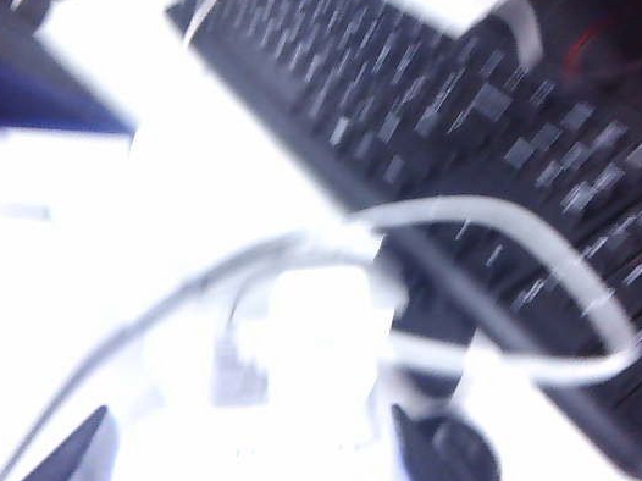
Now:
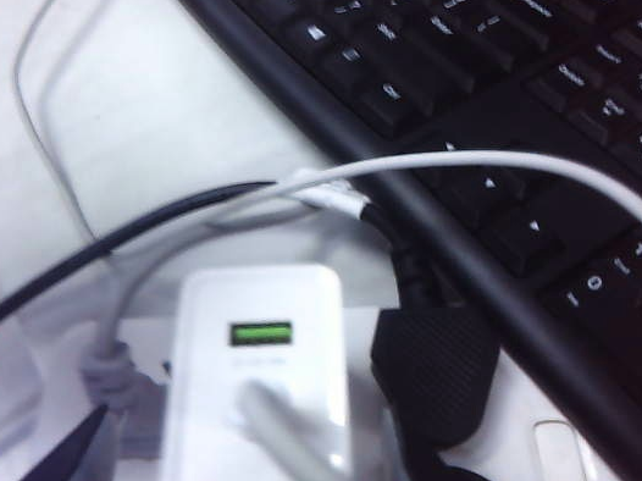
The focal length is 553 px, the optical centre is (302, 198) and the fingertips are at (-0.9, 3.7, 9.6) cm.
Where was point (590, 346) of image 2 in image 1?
[536, 329]
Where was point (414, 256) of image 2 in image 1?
[415, 277]
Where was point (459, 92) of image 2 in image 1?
[445, 161]
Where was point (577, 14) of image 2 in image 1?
[530, 102]
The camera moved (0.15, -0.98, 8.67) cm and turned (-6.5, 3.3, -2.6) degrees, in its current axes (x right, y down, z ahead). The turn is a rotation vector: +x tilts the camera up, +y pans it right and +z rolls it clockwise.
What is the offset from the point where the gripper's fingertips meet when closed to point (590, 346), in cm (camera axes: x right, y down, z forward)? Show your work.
Match in image 1: (536, 329)
Lens distortion: small
Corrected for the turn = (536, 329) rotated by (6.5, -3.3, 2.6) degrees = (490, 271)
Disparity in x = 490 - 590 = -100 px
Pixels from centre = 490 - 302 = 188 px
Depth = (focal length · move right - pixels from centre · move ahead) / disparity = (553 · 0.15 - 188 · 8.67) / (-100) = (82.95 - 1629.96) / (-100) = -1547.01 / (-100) = 15.5 cm
Right of the camera = (x - centre x) · depth / focal length = (590 - 302) · 15.5 / 553 = 8.1 cm
Down from the camera = (y - centre y) · depth / focal length = (346 - 198) · 15.5 / 553 = 4.1 cm
Offset = (right, down, depth) - fingertips = (8.1, 4.1, 15.5) - (-0.9, 3.7, 9.6) = (9.0, 0.4, 5.9) cm
If I closed now, would that point be between the fingertips? no
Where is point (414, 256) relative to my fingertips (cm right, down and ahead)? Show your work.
Match in image 1: (415, 277)
Lens distortion: small
Corrected for the turn = (415, 277) rotated by (6.5, -3.3, 2.6) degrees = (379, 217)
Disparity in y = 217 - 256 = -39 px
Pixels from centre = 217 - 198 = 19 px
Depth = (focal length · move down - pixels from centre · move ahead) / disparity = (553 · (-0.98) - 19 · 8.67) / (-39) = (-541.94 - 164.73) / (-39) = -706.67 / (-39) = 18.1 cm
Right of the camera = (x - centre x) · depth / focal length = (414 - 302) · 18.1 / 553 = 3.7 cm
Down from the camera = (y - centre y) · depth / focal length = (256 - 198) · 18.1 / 553 = 1.9 cm
Offset = (right, down, depth) - fingertips = (3.7, 1.9, 18.1) - (-0.9, 3.7, 9.6) = (4.6, -1.8, 8.5) cm
If I closed now, would that point be between the fingertips? no
